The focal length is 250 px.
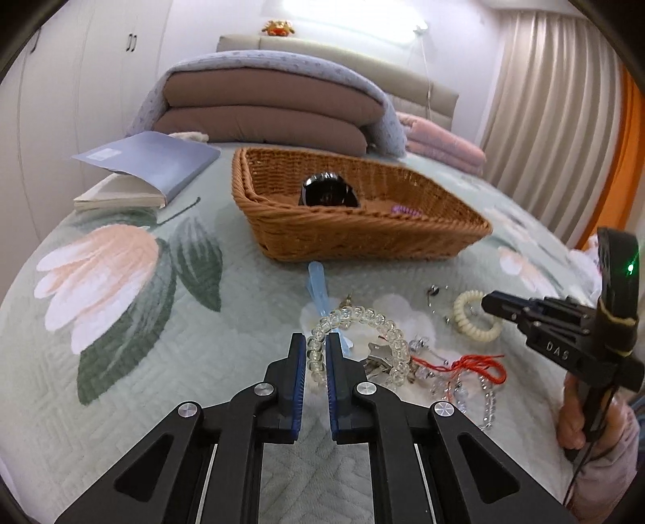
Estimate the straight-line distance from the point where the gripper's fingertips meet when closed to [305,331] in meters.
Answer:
0.035

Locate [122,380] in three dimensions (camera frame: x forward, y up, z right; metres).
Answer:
(0.104, -0.062, -0.116)

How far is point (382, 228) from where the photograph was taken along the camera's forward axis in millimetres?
178

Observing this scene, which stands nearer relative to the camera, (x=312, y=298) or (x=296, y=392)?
(x=296, y=392)

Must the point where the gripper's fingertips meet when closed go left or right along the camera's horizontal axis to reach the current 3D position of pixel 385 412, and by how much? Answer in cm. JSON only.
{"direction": "right", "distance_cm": 2.2}

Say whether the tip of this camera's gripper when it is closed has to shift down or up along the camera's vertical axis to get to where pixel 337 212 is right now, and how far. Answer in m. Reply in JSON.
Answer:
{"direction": "up", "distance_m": 0.078}

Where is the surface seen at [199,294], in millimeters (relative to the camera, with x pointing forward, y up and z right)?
(170, -13, -87)

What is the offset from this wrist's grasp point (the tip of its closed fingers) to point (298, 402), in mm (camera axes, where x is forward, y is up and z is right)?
(-54, -8, -6)

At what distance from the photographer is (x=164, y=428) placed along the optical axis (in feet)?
0.174

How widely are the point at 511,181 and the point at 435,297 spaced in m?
2.090

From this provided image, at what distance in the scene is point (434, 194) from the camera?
0.326m

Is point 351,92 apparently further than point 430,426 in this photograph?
Yes

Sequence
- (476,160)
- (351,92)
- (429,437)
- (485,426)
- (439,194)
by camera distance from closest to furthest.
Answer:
(429,437) < (485,426) < (439,194) < (351,92) < (476,160)

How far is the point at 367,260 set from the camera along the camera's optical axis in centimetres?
24.2

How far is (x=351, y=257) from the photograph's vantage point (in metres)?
0.229

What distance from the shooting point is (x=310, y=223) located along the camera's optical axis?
0.529 ft

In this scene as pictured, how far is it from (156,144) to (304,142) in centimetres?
40.1

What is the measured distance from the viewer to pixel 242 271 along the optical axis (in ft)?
0.645

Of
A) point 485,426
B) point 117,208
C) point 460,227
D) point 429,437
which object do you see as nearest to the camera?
point 429,437

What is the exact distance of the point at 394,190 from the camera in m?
0.360

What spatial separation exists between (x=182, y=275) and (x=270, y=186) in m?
0.172

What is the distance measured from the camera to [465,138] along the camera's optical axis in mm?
1777

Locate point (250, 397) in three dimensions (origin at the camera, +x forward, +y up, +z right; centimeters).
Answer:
(7.4, -4.0, -2.2)

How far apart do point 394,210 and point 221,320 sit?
233mm

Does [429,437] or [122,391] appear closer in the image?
[429,437]

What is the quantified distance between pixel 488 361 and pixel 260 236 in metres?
0.218

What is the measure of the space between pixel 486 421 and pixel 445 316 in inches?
4.11
